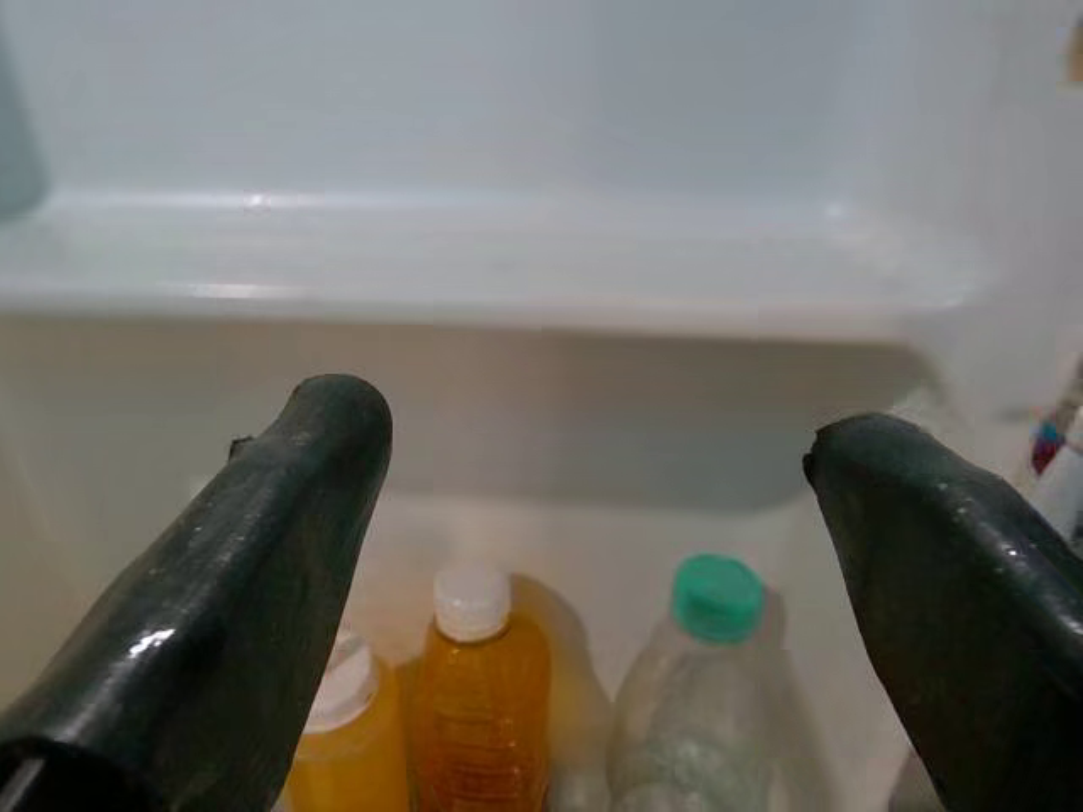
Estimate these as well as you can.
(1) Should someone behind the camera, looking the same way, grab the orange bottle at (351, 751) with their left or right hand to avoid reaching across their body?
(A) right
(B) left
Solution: B
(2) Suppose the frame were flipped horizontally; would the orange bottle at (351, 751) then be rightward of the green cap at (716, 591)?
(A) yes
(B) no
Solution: A
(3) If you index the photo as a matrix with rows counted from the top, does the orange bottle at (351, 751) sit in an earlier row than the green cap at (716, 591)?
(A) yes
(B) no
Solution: B
